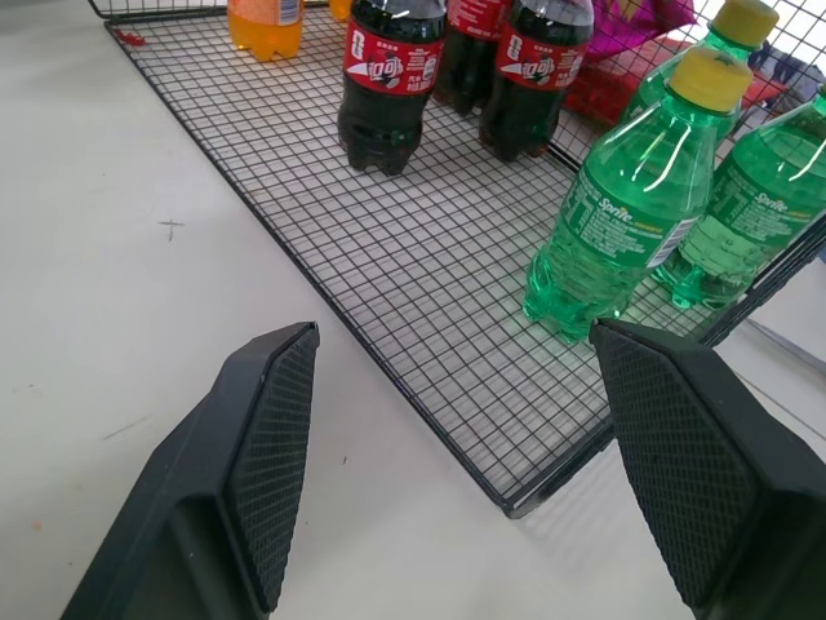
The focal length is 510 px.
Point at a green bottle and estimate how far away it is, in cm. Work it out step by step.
Location: (633, 220)
Edges: (535, 321), (741, 62)
Size in the image = √((741 - 535)² + (321 - 62)²) = 331 px
Physical size ≈ 16.4 cm
Distance = focal length × physical size / size in the image = 510 × 16.4 / 331 = 25.3 cm
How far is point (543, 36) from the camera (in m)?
0.34
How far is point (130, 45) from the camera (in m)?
0.42
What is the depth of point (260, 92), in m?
0.42
